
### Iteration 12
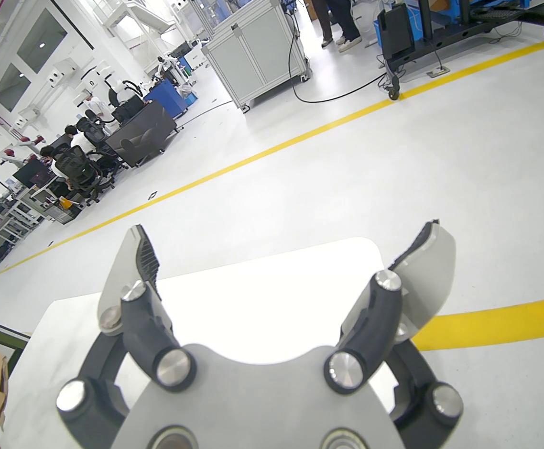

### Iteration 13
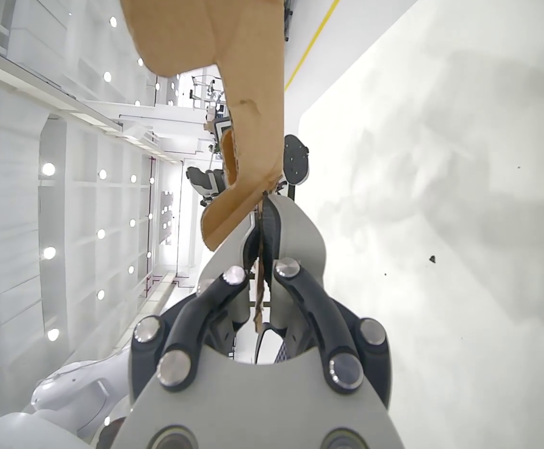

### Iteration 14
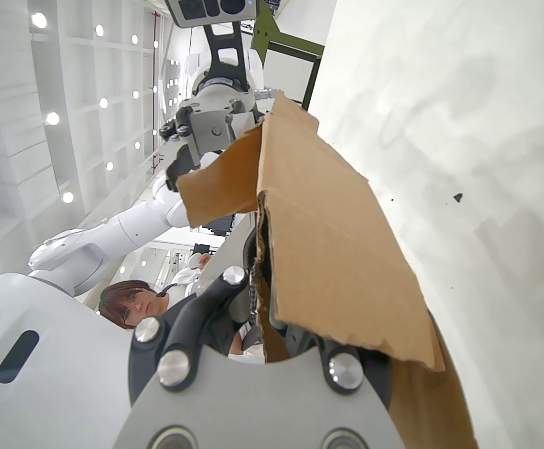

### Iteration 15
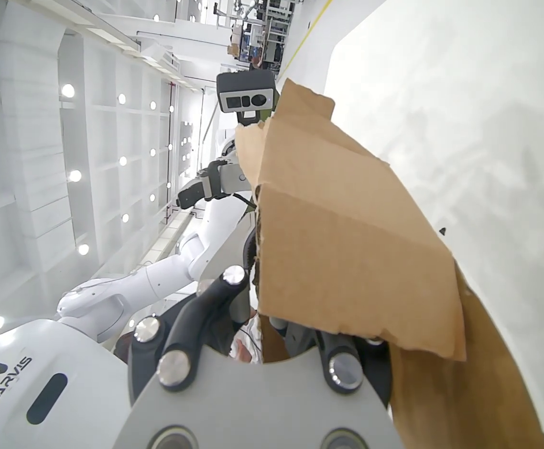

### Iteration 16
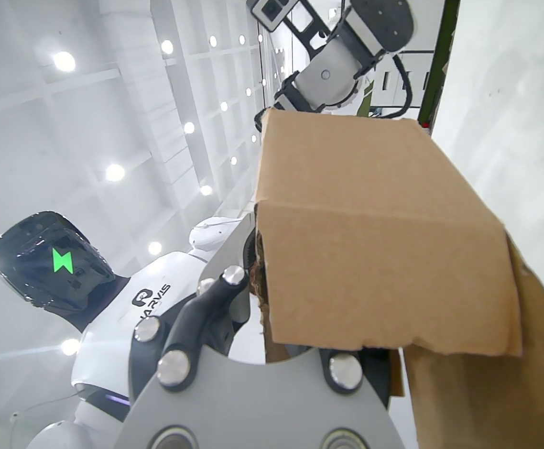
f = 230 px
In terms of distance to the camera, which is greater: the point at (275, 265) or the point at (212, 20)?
the point at (212, 20)
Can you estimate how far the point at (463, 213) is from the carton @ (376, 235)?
2.6 centimetres
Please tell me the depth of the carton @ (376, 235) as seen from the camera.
6.0 centimetres
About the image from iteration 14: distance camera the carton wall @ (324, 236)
7.8 centimetres
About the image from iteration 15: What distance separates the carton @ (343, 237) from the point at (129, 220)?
639.1 centimetres
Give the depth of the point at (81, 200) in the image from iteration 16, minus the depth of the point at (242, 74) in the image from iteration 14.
294.2 centimetres
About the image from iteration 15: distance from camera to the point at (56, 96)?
326.8 centimetres
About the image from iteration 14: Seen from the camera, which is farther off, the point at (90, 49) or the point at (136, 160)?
the point at (136, 160)
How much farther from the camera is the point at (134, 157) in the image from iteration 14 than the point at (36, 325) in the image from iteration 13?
234.0 centimetres
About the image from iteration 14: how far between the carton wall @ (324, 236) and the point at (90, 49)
589.0 centimetres
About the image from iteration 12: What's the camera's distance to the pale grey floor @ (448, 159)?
100.9 centimetres
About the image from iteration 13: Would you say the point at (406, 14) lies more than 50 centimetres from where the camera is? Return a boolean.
false
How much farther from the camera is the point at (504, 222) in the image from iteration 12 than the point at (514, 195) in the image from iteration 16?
49.0 centimetres
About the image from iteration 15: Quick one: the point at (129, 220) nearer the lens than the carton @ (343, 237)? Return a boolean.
false
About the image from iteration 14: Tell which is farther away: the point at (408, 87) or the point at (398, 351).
the point at (408, 87)
